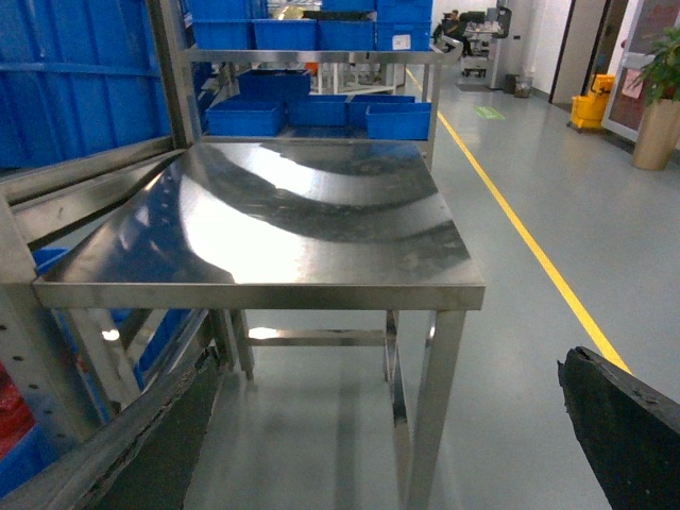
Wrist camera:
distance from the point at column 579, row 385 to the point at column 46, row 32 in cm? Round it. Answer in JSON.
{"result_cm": 87}
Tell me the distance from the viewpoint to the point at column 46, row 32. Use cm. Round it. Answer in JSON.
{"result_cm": 67}
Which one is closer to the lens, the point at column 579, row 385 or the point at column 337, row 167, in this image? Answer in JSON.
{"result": "point at column 579, row 385"}
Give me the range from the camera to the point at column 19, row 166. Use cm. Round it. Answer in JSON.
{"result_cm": 75}
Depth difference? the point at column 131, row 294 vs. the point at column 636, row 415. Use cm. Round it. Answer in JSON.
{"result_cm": 43}
